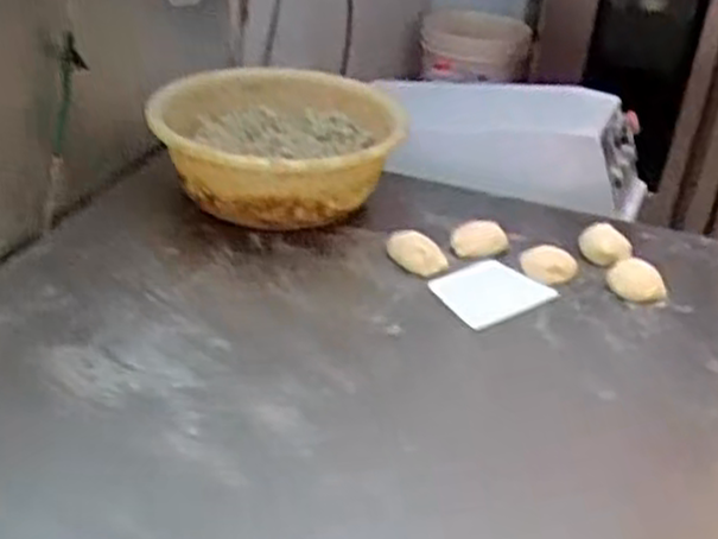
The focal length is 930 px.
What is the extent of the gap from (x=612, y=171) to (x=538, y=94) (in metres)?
0.184

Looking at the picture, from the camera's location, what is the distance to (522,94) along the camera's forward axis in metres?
1.525

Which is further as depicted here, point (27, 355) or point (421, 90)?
point (421, 90)

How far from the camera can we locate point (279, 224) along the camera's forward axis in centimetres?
113.4

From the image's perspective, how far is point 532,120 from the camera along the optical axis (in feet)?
4.745

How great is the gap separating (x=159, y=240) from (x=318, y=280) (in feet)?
0.665

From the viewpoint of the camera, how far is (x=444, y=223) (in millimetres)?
1268

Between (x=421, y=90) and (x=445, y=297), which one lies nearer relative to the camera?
(x=445, y=297)

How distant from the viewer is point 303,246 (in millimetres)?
1137

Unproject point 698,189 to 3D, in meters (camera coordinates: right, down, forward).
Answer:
(0.827, -0.195, 2.298)

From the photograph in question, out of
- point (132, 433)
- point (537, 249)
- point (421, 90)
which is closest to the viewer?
point (132, 433)

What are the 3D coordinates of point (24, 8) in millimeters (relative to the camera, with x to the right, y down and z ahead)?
(-379, -295, 1032)

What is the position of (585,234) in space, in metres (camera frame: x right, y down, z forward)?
(0.284, -0.044, 1.174)

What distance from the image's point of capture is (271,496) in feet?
2.535

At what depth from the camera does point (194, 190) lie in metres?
1.171

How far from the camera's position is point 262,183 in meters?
1.100

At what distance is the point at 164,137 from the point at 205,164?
0.343 feet

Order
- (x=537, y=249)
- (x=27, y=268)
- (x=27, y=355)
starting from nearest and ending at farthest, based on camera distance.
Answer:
(x=27, y=355)
(x=27, y=268)
(x=537, y=249)

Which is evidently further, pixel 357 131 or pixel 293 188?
pixel 357 131

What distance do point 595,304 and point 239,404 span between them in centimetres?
44.8

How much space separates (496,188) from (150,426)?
2.271ft

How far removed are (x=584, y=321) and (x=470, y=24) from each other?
158.8 cm

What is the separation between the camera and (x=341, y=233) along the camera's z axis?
1158 mm
